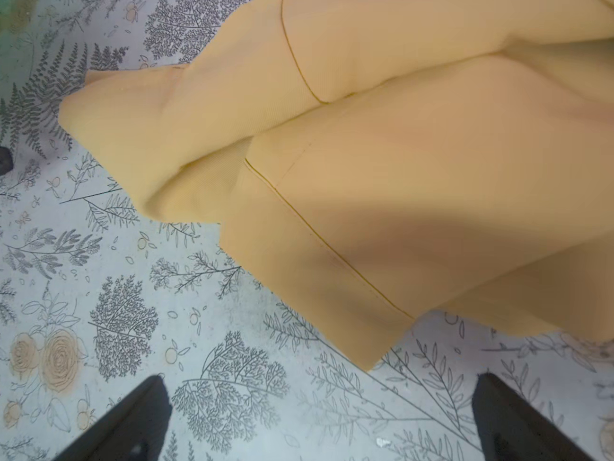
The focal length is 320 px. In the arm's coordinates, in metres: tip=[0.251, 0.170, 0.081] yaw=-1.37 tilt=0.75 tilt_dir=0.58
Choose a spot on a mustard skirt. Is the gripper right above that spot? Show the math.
Mustard skirt: at (389, 232)
Spot straight below the gripper: (358, 357)
Gap right in the image ≈ 0.019 m
Gap up in the image ≈ 0.050 m
Image right, in the arm's axes = (cos(yaw), sin(yaw)) = (cos(-1.37), sin(-1.37)) = (0.199, -0.980)
Image up, in the arm's axes = (-sin(yaw), cos(yaw)) = (0.980, 0.199)
Move = gap right × image right + gap up × image up = 0.019 × (0.199, -0.980) + 0.050 × (0.980, 0.199) = (0.053, -0.009) m
New position = tip + move = (0.251, 0.170) + (0.053, -0.009) = (0.304, 0.161) m
Length of the move = √(0.053² + (-0.009)²) = 0.054 m
Lined up (within 0.02 m)? 0.054 ≥ 0.02, so no
